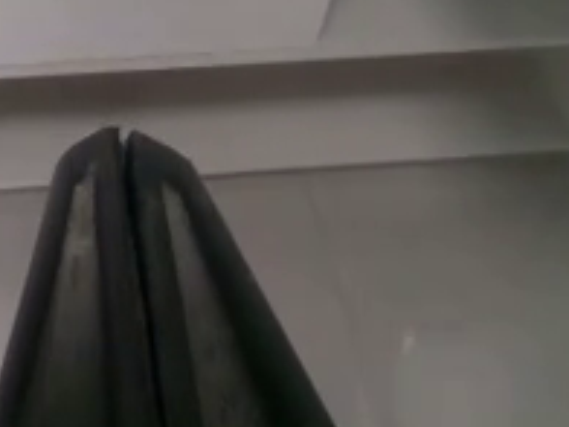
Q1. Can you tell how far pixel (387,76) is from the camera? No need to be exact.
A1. 0.76 meters.

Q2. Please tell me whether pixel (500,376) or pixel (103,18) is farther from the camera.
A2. Pixel (500,376).

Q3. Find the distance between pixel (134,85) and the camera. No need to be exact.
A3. 0.70 meters.

